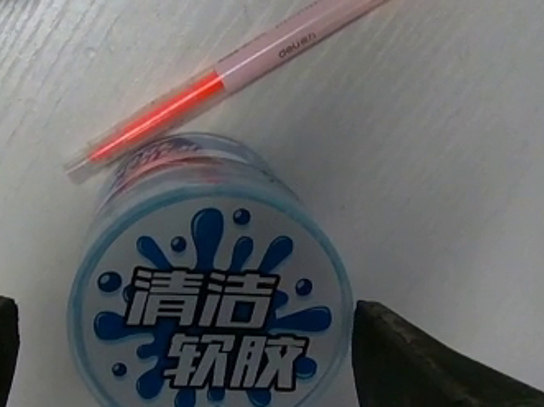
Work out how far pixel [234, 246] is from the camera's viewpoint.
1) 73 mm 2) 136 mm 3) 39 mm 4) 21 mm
2
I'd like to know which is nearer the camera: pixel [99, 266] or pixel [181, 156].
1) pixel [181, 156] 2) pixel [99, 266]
2
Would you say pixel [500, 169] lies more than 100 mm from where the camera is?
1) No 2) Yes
2
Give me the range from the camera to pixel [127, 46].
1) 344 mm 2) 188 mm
2
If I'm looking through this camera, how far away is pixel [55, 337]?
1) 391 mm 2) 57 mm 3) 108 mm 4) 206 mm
4
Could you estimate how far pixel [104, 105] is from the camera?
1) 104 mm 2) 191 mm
2
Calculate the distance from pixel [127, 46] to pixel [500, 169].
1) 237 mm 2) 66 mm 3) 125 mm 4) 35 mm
3
